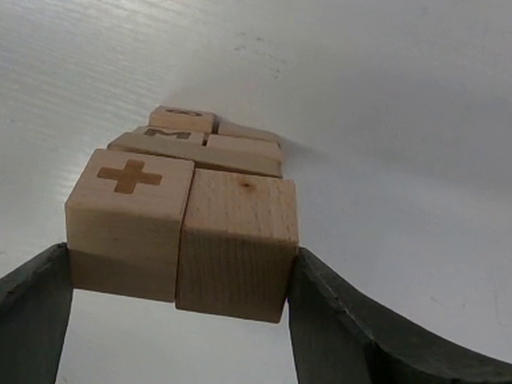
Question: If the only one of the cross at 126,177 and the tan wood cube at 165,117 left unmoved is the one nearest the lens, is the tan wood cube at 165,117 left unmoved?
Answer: No.

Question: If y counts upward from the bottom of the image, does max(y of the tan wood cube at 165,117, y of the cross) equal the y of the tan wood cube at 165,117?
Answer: Yes.

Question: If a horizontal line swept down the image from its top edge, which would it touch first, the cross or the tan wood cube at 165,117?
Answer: The tan wood cube.

